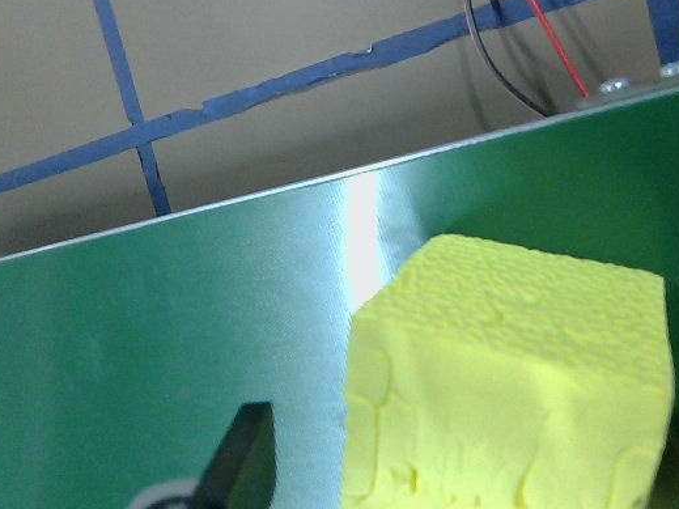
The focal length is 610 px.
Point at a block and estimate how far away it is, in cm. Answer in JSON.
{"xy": [505, 380], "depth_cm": 10.8}
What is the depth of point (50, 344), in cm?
23.8
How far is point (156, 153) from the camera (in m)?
0.290
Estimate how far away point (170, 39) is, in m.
0.275
